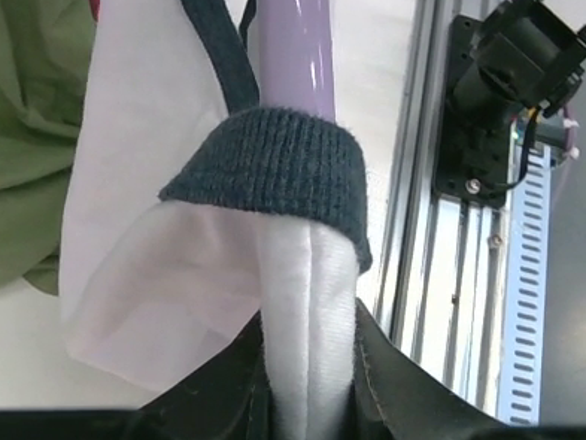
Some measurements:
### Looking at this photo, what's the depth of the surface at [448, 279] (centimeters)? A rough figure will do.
50 centimeters

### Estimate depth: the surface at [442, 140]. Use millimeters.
535 millimeters

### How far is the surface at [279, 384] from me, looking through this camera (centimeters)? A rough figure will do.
9 centimeters

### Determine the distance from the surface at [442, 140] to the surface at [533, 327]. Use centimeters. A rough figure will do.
18 centimeters

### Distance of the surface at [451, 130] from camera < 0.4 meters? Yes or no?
No

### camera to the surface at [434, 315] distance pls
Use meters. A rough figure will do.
0.49 meters

